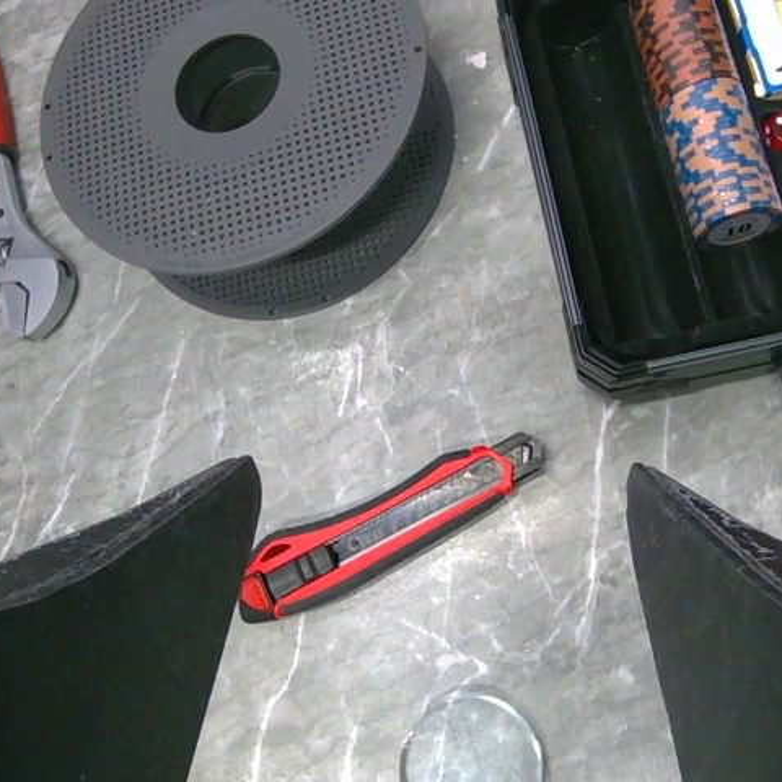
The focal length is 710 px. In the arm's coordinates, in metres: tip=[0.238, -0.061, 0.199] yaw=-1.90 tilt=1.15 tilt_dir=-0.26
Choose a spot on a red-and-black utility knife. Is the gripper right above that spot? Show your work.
Red-and-black utility knife: pixel (315, 561)
Where the gripper would land: (515, 537)
Gap right in the picture ≈ -0.091 m
Gap up in the picture ≈ -0.012 m
Picture right, in the arm's axes = (cos(yaw), sin(yaw)) = (cos(-1.90), sin(-1.90)) = (-0.323, -0.946)
Picture up, in the arm's axes = (-sin(yaw), cos(yaw)) = (0.946, -0.323)
Move = gap right * picture right + gap up * picture up = -0.091 * (-0.323, -0.946) + (-0.012) * (0.946, -0.323) = (0.018, 0.090) m
Goal = tip + move = (0.238, -0.061) + (0.018, 0.090) = (0.256, 0.029) m
Length of the move = sqrt(0.018^2 + 0.090^2) = 0.092 m
Lined up (within 0.02 m)? 0.092 >= 0.02, so no
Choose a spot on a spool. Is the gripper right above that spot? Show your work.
Spool: pixel (248, 114)
Where the gripper would land: (515, 537)
Gap right in the picture ≈ -0.128 m
Gap up in the picture ≈ 0.206 m
Picture right, in the arm's axes = (cos(yaw), sin(yaw)) = (cos(-1.90), sin(-1.90)) = (-0.323, -0.946)
Picture up, in the arm's axes = (-sin(yaw), cos(yaw)) = (0.946, -0.323)
Move = gap right * picture right + gap up * picture up = -0.128 * (-0.323, -0.946) + 0.206 * (0.946, -0.323) = (0.236, 0.055) m
Goal = tip + move = (0.238, -0.061) + (0.236, 0.055) = (0.474, -0.006) m
Length of the move = sqrt(0.236^2 + 0.055^2) = 0.242 m
Lined up (within 0.02 m)? 0.242 >= 0.02, so no
